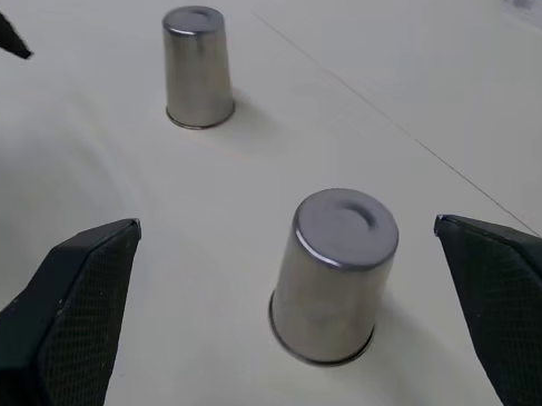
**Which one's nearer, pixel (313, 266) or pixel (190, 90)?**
pixel (313, 266)

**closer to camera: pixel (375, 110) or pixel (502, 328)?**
pixel (502, 328)

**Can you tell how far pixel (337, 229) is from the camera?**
around 19.3 cm

